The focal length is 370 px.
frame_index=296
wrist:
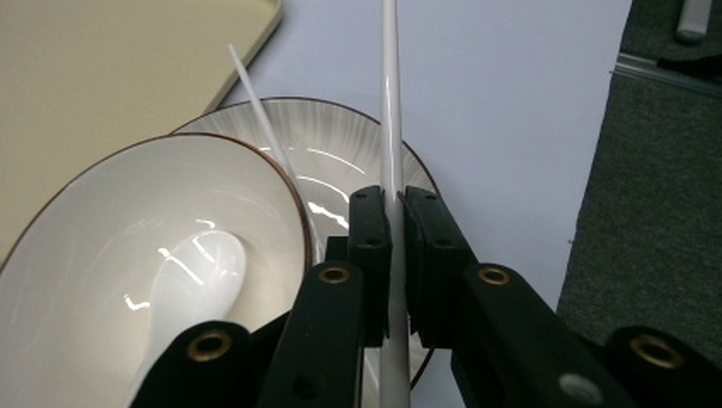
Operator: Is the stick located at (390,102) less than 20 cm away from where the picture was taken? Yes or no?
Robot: yes
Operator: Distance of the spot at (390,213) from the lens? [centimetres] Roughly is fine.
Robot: 12 cm
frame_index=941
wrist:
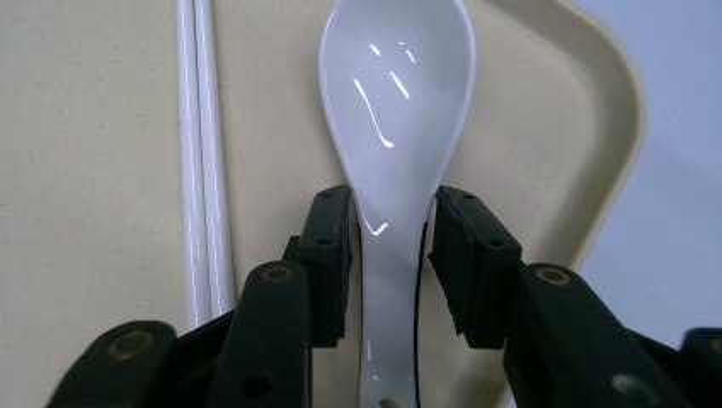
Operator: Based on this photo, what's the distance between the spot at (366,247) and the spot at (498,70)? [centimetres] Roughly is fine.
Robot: 10 cm
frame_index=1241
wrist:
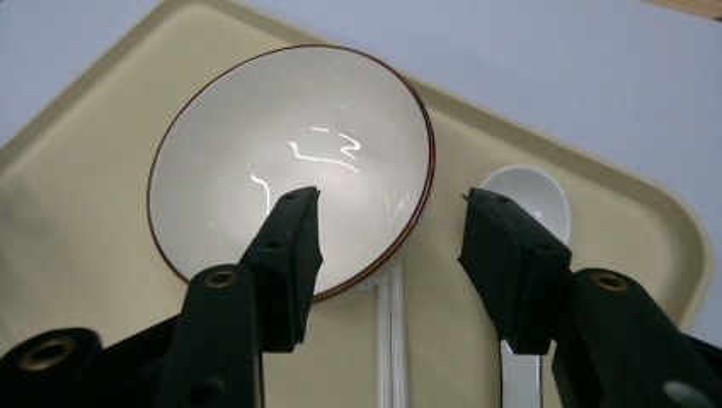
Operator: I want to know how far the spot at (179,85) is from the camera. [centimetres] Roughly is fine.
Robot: 28 cm
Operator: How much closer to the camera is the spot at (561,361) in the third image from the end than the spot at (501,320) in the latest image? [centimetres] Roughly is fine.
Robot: 3 cm
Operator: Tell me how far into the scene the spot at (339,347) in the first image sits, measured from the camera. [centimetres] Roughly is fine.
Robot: 6 cm
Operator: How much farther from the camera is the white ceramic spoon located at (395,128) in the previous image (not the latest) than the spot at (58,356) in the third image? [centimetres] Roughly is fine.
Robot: 8 cm
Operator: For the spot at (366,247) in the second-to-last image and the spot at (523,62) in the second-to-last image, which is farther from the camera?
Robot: the spot at (523,62) in the second-to-last image
